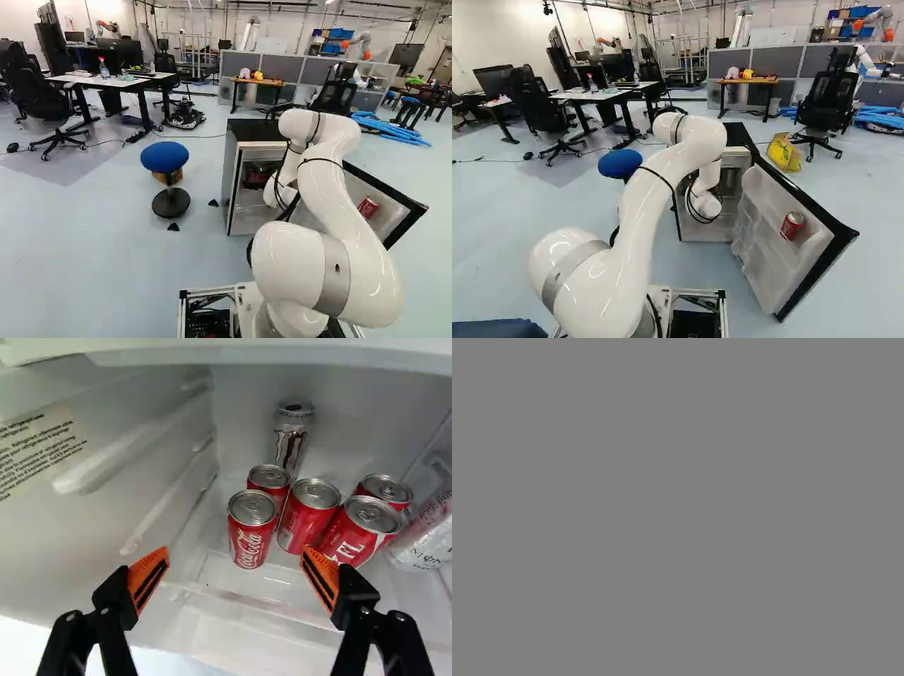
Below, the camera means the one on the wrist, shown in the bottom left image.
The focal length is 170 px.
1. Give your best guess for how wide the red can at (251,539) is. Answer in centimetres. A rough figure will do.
Roughly 5 cm
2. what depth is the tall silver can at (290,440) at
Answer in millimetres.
Roughly 255 mm
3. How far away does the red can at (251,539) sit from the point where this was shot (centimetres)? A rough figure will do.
Roughly 18 cm
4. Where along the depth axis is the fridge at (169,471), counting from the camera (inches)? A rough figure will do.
Roughly 9 in
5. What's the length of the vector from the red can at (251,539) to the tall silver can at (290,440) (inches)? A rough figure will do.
Roughly 7 in
